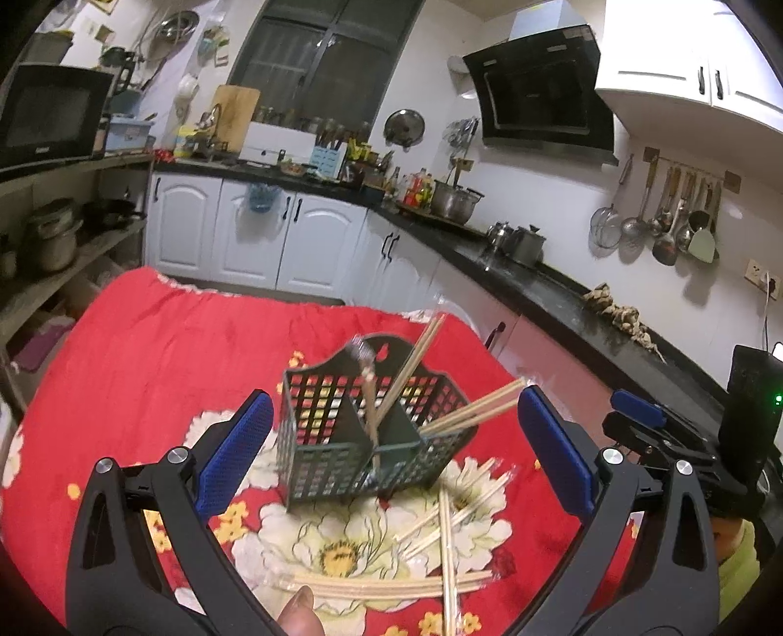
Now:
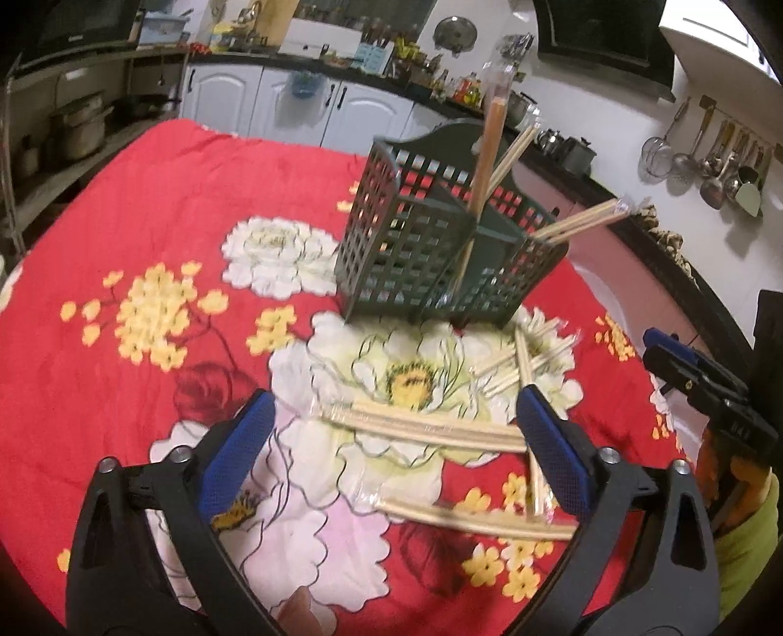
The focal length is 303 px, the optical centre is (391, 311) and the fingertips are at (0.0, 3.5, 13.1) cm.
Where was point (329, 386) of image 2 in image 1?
[276, 565]
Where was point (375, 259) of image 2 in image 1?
[296, 478]
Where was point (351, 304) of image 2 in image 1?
[287, 500]
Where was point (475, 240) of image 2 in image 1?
[379, 454]
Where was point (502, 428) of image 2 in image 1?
[420, 581]
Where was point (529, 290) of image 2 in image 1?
[452, 456]
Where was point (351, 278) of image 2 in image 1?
[286, 477]
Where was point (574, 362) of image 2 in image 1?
[505, 501]
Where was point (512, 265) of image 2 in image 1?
[422, 455]
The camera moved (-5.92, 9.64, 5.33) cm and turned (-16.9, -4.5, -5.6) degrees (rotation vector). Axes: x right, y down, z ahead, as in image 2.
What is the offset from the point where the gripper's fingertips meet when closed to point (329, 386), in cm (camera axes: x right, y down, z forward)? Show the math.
Match in image 1: (276, 565)
Lens distortion: too large to triangulate
Depth by eye ≈ 17.7 cm
Right of the camera ≈ -3.7 cm
Down from the camera ≈ 4.6 cm
From the fingertips = (right, down, depth) - fingertips = (-3.7, 4.6, 17.7) - (0.0, 3.5, 13.1) = (-3.7, 1.1, 4.6) cm
Between the fingers? no
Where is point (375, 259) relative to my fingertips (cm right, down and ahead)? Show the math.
Match in image 1: (296, 478)
Lens distortion: too large to triangulate
Depth by eye ≈ 19.4 cm
Right of the camera = (x - centre x) · depth / focal length = (375 - 391) · 19.4 / 303 = -1.0 cm
Down from the camera = (y - centre y) · depth / focal length = (259 - 311) · 19.4 / 303 = -3.3 cm
From the fingertips = (right, down, depth) - fingertips = (-1.0, -3.3, 19.4) - (0.0, 3.5, 13.1) = (-1.0, -6.8, 6.3) cm
Between the fingers? no
